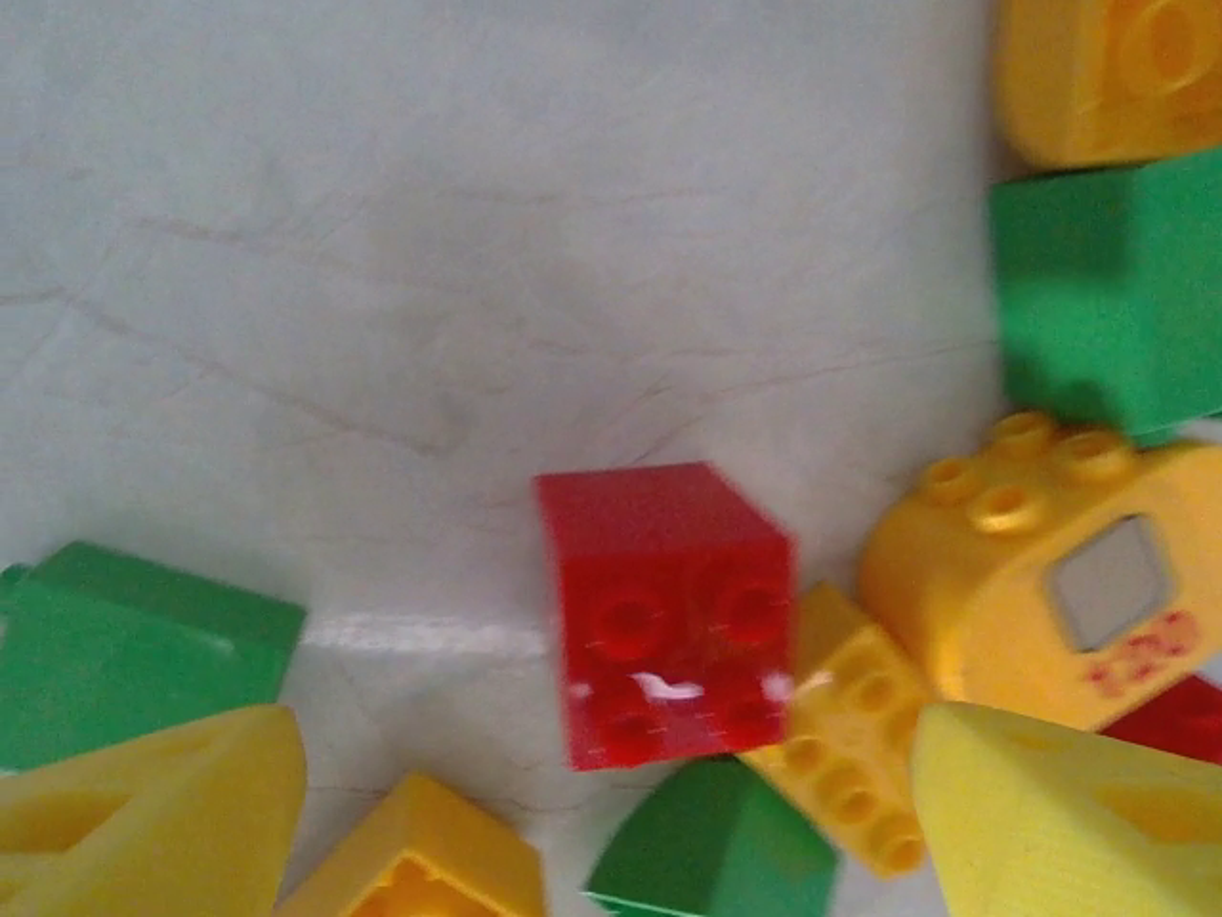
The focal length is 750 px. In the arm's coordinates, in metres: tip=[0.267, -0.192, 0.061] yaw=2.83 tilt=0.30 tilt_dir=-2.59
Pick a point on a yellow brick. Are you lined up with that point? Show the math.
Yellow brick: pixel (837, 765)
Where the gripper would land: (598, 721)
Offset right in the image: about 0.047 m
Offset up in the image: about -0.027 m
Image right, in the arm's axes = (cos(yaw), sin(yaw)) = (cos(2.83), sin(2.83)) = (-0.952, 0.307)
Image up, in the arm's axes = (-sin(yaw), cos(yaw)) = (-0.307, -0.952)
Move = offset right * image right + offset up * image up = 0.047 * (-0.952, 0.307) + (-0.027) * (-0.307, -0.952) = (-0.036, 0.040) m
Target = tip + move = (0.267, -0.192) + (-0.036, 0.040) = (0.231, -0.152) m
Distance to move = sqrt((-0.036)^2 + 0.040^2) = 0.054 m
Lined up (within 0.02 m)? 0.054 >= 0.02, so no
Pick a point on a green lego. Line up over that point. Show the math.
Green lego: pixel (121, 644)
Where the gripper would land: (598, 721)
Offset right in the image: about -0.065 m
Offset up in the image: about 0.004 m
Image right, in the arm's axes = (cos(yaw), sin(yaw)) = (cos(2.83), sin(2.83)) = (-0.952, 0.307)
Image up, in the arm's axes = (-sin(yaw), cos(yaw)) = (-0.307, -0.952)
Move = offset right * image right + offset up * image up = -0.065 * (-0.952, 0.307) + 0.004 * (-0.307, -0.952) = (0.061, -0.024) m
Target = tip + move = (0.267, -0.192) + (0.061, -0.024) = (0.328, -0.216) m
Distance to move = sqrt(0.061^2 + (-0.024)^2) = 0.066 m
Lined up before moving (within 0.02 m)? 0.066 >= 0.02, so no
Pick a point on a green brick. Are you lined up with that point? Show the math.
Green brick: pixel (1110, 256)
Where the gripper would land: (598, 721)
Offset right in the image: about 0.078 m
Offset up in the image: about 0.059 m
Image right, in the arm's axes = (cos(yaw), sin(yaw)) = (cos(2.83), sin(2.83)) = (-0.952, 0.307)
Image up, in the arm's axes = (-sin(yaw), cos(yaw)) = (-0.307, -0.952)
Move = offset right * image right + offset up * image up = 0.078 * (-0.952, 0.307) + 0.059 * (-0.307, -0.952) = (-0.092, -0.032) m
Target = tip + move = (0.267, -0.192) + (-0.092, -0.032) = (0.175, -0.224) m
Distance to move = sqrt((-0.092)^2 + (-0.032)^2) = 0.097 m
Lined up (within 0.02 m)? 0.097 >= 0.02, so no
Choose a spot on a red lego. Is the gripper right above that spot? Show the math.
Red lego: pixel (673, 568)
Where the gripper would land: (598, 721)
Offset right in the image: about 0.010 m
Offset up in the image: about 0.020 m
Image right, in the arm's axes = (cos(yaw), sin(yaw)) = (cos(2.83), sin(2.83)) = (-0.952, 0.307)
Image up, in the arm's axes = (-sin(yaw), cos(yaw)) = (-0.307, -0.952)
Move = offset right * image right + offset up * image up = 0.010 * (-0.952, 0.307) + 0.020 * (-0.307, -0.952) = (-0.016, -0.016) m
Target = tip + move = (0.267, -0.192) + (-0.016, -0.016) = (0.251, -0.208) m
Distance to move = sqrt((-0.016)^2 + (-0.016)^2) = 0.023 m
Lined up (within 0.02 m)? 0.023 >= 0.02, so no
